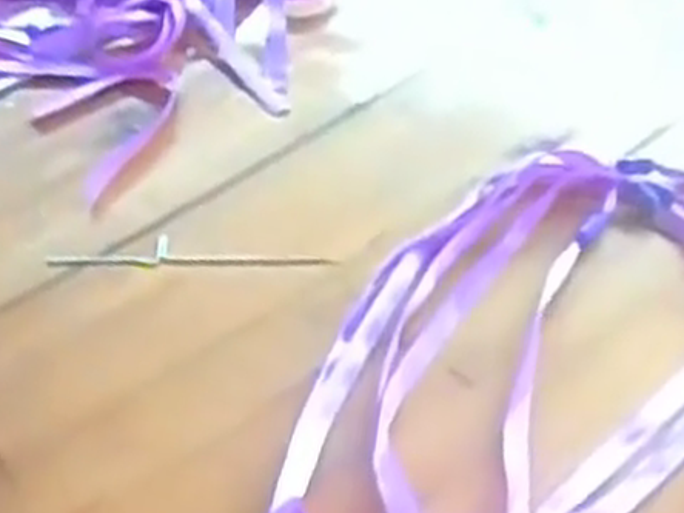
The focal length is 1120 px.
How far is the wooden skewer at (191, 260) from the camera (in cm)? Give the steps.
Edges: (47, 261), (331, 258)
Real size ≈ 12.3 cm
Apparent size = √((331 − 47)² + (261 − 258)²) = 284 px
Distance from the camera = focal length × real size / apparent size = 1120 × 12.3 / 284 = 48.5 cm
